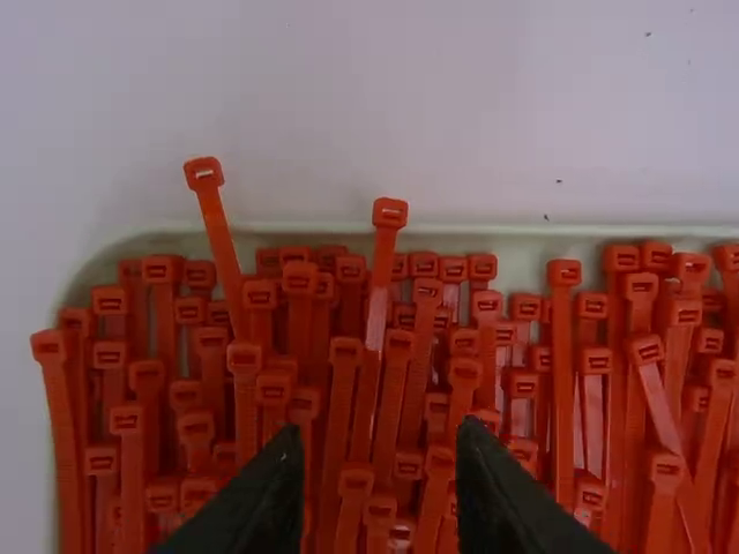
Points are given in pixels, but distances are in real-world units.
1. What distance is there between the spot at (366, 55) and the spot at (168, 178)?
The vector from the spot at (366, 55) to the spot at (168, 178) has a length of 7.6 cm.
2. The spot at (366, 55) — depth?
The spot at (366, 55) is at a depth of 14.8 cm.
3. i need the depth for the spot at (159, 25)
Along the camera's viewing axis, the spot at (159, 25) is 14.5 cm out.
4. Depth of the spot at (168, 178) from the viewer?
Along the camera's viewing axis, the spot at (168, 178) is 14.2 cm out.
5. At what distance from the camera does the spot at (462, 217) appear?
The spot at (462, 217) has a depth from the camera of 14.8 cm.
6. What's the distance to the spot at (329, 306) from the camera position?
The camera is separated from the spot at (329, 306) by 13.2 cm.
